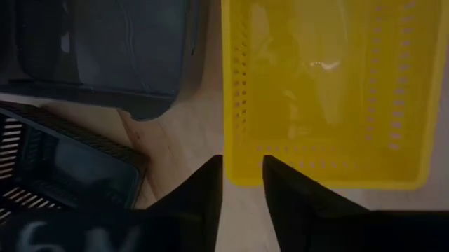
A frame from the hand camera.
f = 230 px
Figure out the distance from the fingertips to the yellow basket at x=330, y=91. Give it in cm. Just the number. -> 12.0
